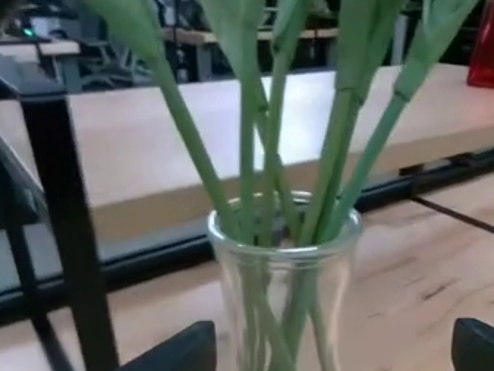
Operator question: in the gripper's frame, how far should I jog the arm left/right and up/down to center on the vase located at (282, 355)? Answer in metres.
0.014 metres left, 0.022 metres down

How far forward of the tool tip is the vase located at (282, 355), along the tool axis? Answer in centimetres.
3.0 centimetres

